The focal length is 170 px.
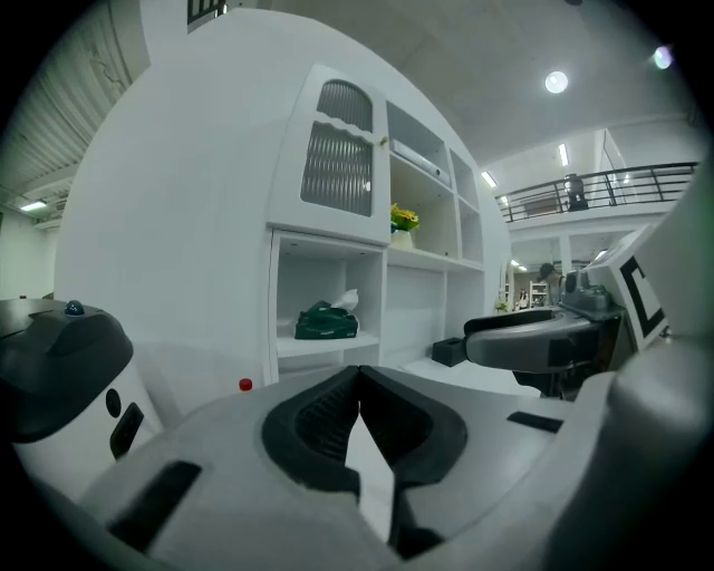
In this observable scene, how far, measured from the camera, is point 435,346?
0.81 meters

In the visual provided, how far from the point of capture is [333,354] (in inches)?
24.31

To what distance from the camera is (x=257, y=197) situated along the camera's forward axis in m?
0.48

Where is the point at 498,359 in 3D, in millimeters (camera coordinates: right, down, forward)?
(115, 62, 108)

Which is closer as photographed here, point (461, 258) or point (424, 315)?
point (461, 258)

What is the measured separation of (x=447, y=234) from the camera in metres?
0.68

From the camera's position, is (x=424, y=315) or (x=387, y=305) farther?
(x=424, y=315)

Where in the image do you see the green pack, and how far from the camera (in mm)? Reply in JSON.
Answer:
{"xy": [327, 322], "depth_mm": 398}

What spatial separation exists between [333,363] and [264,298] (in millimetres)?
429

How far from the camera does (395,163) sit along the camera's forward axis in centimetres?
49.4

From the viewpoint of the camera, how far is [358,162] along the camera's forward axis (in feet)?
1.27

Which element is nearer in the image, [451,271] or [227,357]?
[227,357]

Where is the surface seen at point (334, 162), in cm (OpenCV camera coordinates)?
(-5.7, -29.8, 35.4)

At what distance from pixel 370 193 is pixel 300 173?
182 mm

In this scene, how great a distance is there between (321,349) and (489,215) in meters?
2.05

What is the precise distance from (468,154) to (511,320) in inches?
85.72

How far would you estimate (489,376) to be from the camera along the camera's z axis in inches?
24.25

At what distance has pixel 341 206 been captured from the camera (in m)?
0.36
